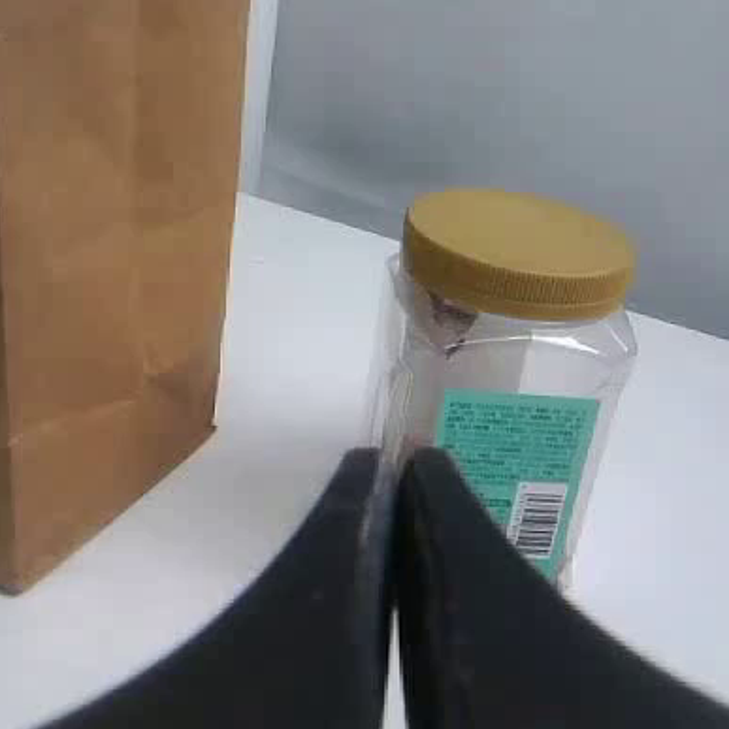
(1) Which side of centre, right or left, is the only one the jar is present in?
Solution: right
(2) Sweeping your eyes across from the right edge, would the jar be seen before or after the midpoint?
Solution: before
